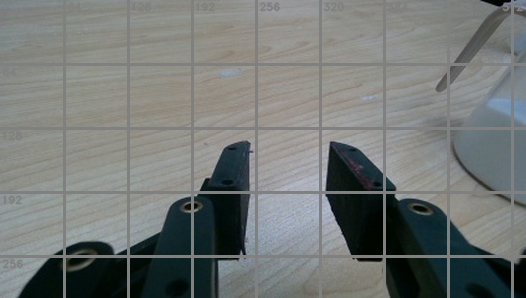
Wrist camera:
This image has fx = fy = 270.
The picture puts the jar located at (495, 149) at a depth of 6.5 inches.
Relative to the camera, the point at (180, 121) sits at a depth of 7.6 inches.
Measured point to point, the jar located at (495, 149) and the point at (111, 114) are 10.0 inches apart.
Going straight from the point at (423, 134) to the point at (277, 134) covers 4.5 inches.
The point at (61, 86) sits 8.2 inches from the camera.
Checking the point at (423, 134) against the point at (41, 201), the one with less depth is the point at (41, 201).
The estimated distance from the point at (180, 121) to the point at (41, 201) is 3.6 inches.
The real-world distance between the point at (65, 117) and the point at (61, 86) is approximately 1.6 inches.
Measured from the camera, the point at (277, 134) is 7.5 inches away.
